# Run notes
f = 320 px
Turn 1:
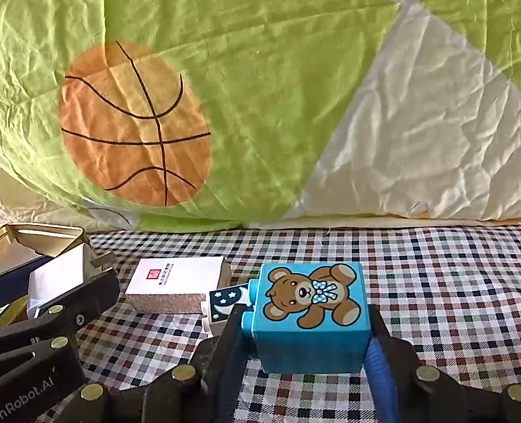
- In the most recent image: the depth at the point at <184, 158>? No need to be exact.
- That's 26 cm.
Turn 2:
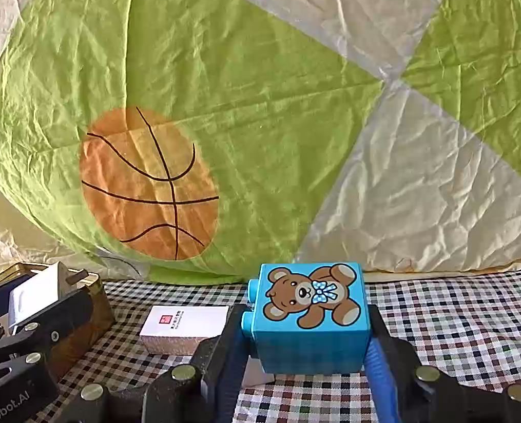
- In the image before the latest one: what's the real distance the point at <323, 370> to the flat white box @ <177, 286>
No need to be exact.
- I get 14 cm.
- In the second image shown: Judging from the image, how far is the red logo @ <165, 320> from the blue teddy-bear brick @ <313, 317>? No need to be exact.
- Roughly 20 cm.
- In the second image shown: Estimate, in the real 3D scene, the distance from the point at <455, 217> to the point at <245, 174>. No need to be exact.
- Somewhere around 21 cm.
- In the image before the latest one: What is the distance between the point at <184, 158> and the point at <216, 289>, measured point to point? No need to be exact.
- I get 11 cm.
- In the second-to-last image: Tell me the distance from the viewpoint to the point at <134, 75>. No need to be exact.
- I'd estimate 23 cm.
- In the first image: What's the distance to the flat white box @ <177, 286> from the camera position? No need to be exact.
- 22 cm or so.
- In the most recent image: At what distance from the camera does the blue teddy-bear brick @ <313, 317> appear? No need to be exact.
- 9 cm.
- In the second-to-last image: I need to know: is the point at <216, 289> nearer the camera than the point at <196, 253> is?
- yes
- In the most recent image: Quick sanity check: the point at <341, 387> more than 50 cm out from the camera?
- no
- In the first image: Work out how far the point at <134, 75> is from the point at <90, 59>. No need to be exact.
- Estimated: 5 cm.
